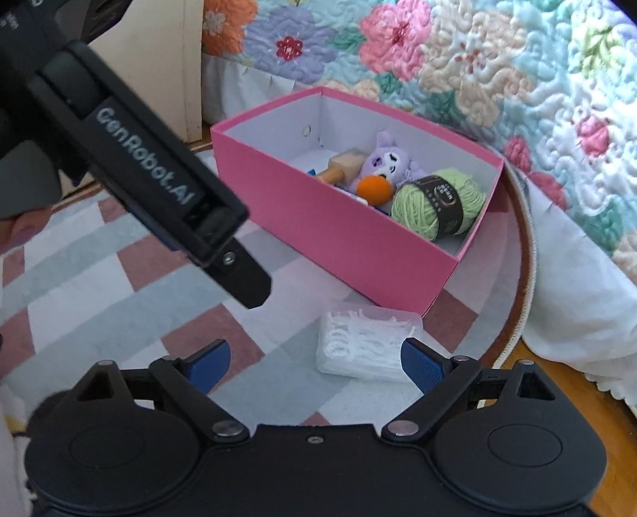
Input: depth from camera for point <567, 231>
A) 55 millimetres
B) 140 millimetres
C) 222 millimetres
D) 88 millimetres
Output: C)
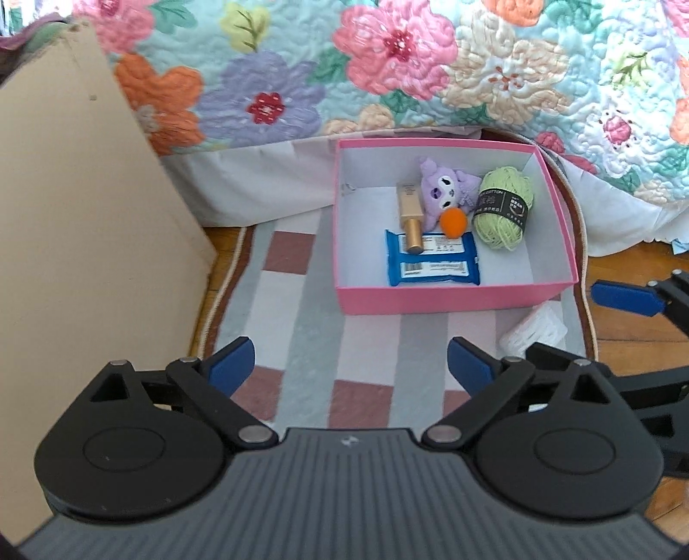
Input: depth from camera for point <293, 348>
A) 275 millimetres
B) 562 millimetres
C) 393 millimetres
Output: C)
